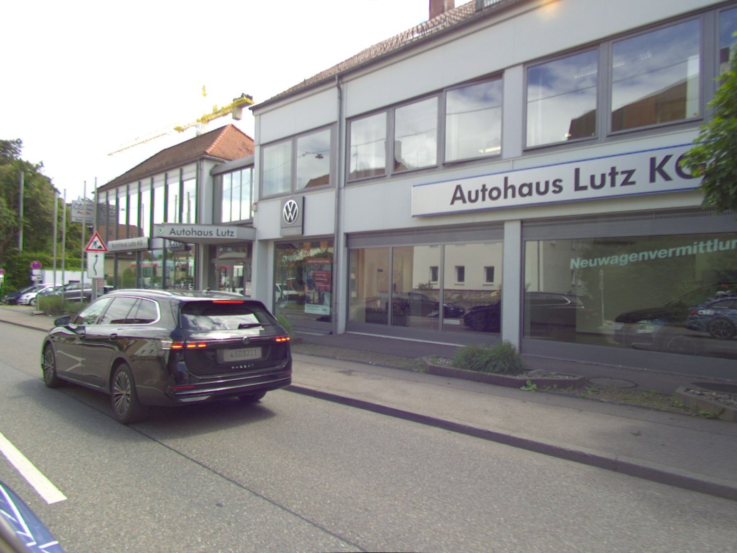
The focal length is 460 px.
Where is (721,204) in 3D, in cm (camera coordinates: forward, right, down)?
(753, 586, -116)

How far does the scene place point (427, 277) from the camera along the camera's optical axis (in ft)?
54.1

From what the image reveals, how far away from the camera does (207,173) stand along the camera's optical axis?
18921mm

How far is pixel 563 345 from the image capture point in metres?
9.23

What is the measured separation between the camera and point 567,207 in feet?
30.4

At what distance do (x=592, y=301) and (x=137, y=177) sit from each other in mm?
21009

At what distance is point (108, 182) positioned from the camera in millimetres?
25313

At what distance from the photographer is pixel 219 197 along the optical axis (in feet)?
62.8

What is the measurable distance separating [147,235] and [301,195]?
36.5 ft

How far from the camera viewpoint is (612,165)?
8.33m

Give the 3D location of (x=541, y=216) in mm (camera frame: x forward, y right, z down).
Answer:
(9560, 3625, -1225)

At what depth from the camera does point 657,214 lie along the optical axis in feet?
26.7

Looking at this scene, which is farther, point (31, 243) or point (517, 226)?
point (31, 243)

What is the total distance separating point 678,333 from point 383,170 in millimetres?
7607

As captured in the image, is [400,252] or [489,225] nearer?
[489,225]

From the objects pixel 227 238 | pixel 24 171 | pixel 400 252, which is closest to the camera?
pixel 400 252

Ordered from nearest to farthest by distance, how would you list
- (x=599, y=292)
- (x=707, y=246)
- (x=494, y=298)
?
(x=707, y=246)
(x=599, y=292)
(x=494, y=298)

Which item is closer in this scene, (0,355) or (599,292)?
(0,355)

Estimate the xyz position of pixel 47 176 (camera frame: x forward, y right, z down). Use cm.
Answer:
(4704, -3247, -985)

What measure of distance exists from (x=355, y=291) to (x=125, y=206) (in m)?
16.3

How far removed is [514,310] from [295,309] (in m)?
6.25

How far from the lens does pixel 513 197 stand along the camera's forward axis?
9.80 metres

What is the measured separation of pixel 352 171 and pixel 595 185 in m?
6.69
